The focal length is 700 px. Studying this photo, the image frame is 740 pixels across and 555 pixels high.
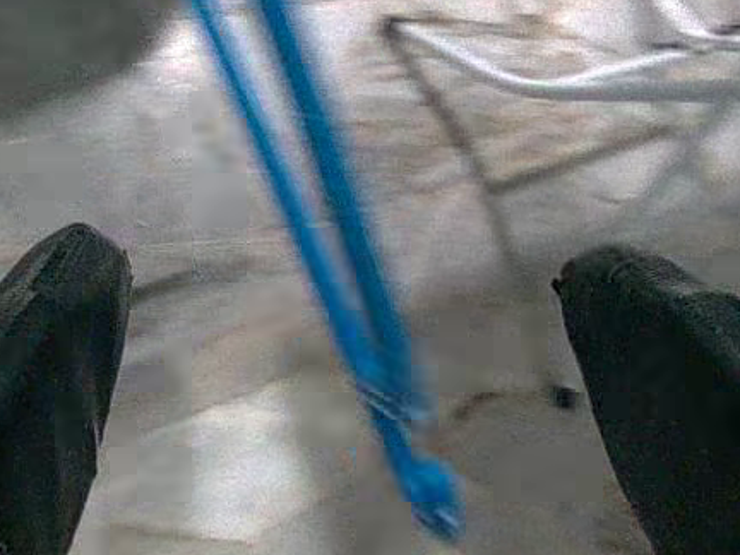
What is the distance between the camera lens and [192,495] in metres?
0.74

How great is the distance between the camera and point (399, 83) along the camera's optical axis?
0.95 metres

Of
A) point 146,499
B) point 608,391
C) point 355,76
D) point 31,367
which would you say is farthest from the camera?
point 355,76

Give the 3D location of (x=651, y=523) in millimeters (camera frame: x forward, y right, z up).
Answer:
(89, 34, -30)

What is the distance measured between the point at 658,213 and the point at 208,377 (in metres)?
0.73

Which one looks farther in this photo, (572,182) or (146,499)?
(572,182)

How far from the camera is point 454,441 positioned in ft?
2.91

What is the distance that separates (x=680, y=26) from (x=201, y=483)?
38.71 inches

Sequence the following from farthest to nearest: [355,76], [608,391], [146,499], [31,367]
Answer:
[355,76] > [146,499] > [608,391] > [31,367]

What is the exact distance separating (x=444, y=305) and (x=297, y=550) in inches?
13.57

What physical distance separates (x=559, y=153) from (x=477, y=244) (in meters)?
0.21

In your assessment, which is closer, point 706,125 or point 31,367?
point 31,367

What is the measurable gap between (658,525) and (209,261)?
0.74 meters

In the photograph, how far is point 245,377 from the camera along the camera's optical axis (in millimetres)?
788

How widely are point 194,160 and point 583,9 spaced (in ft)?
2.29

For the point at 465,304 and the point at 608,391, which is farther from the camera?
the point at 465,304

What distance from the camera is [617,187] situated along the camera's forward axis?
1.08 m

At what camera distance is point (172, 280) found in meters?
0.77

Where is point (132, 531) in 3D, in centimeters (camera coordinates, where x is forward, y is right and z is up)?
(71.2, -24.5, -26.3)

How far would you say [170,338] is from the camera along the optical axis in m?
0.76

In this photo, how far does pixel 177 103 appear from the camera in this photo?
819 mm

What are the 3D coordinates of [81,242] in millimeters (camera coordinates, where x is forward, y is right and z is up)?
(91, -39, 5)

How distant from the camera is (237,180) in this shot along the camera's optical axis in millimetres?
828
